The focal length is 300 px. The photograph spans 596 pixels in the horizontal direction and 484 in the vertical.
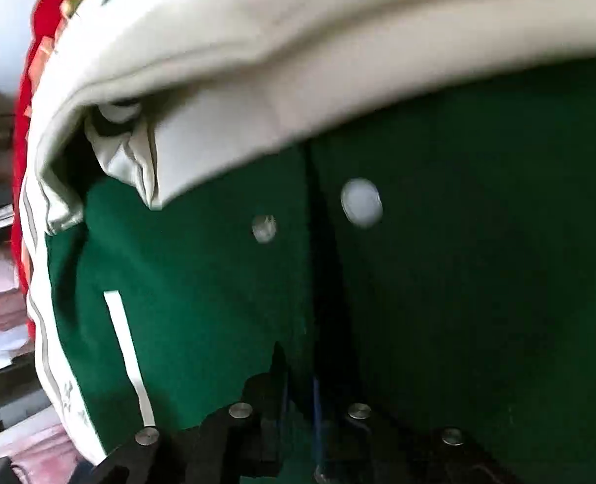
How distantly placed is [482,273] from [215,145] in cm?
14.2

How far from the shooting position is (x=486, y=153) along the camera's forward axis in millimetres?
104

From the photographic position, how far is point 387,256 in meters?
0.122

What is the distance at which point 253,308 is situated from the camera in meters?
0.139

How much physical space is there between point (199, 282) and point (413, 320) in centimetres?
10.6

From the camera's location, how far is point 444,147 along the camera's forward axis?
0.111 m

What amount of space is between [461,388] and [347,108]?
13.0 centimetres

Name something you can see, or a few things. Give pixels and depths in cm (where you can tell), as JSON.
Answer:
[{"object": "cream sleeve", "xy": [303, 39]}, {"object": "green jacket", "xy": [500, 308], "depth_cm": 10.4}]

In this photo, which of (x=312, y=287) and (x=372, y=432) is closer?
(x=372, y=432)

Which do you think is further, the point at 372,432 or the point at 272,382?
the point at 272,382

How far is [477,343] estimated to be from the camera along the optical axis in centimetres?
10.6

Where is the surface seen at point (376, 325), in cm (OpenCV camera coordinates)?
(3.3, 3.5, 12.1)

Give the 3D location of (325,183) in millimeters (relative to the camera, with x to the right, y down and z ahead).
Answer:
(12, -26, 131)

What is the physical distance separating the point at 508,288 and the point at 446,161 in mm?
59

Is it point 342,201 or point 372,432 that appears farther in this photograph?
point 342,201

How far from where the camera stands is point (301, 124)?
0.130 m

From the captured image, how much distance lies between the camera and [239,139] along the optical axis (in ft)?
0.475

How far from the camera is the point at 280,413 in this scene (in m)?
0.082
